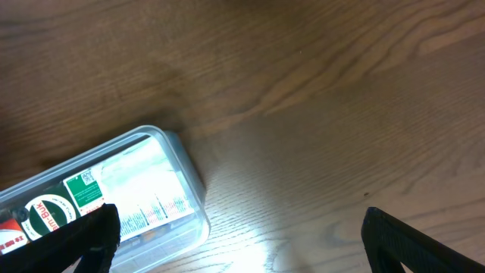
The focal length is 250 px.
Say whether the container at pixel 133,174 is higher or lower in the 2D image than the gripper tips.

Higher.

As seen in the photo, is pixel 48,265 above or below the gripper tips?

Below.

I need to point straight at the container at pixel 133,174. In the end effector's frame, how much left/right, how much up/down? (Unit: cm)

Left: 12.0 cm, down: 8.1 cm.

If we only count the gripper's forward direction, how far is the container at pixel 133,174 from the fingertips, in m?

0.158 m.

